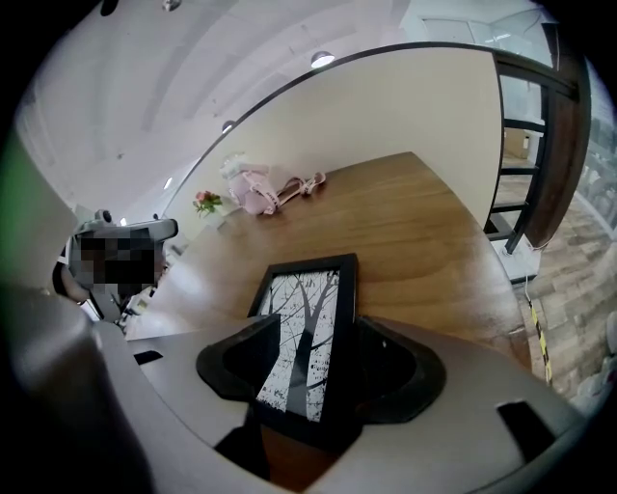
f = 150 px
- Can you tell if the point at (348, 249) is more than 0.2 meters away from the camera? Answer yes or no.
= no
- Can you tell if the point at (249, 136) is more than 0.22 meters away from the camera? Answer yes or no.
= yes
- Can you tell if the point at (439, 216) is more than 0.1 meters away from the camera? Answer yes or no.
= yes
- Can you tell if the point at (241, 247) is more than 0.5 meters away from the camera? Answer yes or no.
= no
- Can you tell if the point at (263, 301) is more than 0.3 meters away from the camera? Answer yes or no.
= no
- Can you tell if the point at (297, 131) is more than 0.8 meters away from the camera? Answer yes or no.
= no
